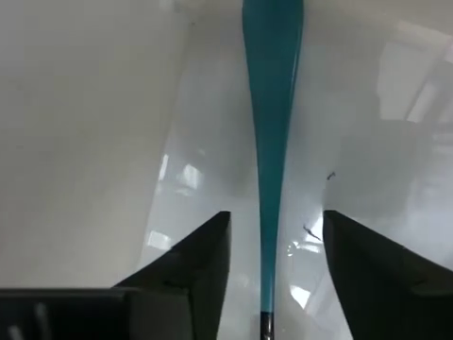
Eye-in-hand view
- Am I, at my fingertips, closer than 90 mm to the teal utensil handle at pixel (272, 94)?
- yes
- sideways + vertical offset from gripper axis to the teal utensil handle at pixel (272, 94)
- 3 mm left and 45 mm up
